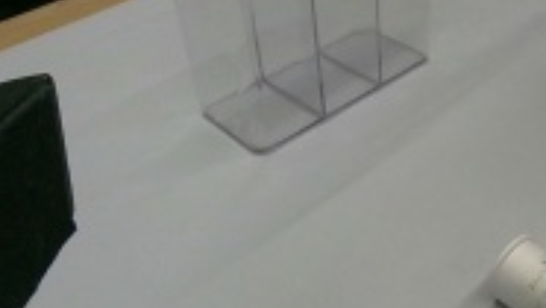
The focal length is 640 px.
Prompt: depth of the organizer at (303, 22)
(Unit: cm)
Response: 29.5 centimeters

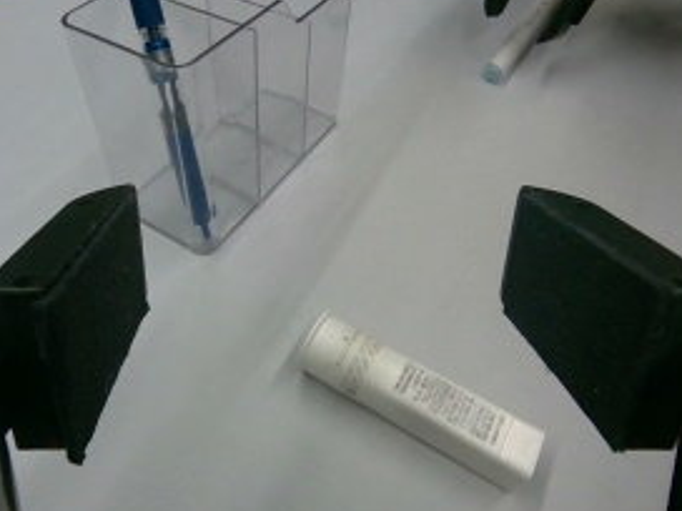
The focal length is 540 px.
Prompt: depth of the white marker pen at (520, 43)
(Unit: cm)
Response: 37.5 centimeters

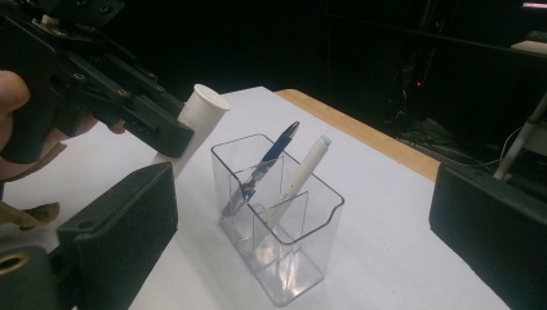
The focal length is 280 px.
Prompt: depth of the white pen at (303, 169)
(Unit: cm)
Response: 23.9 centimeters

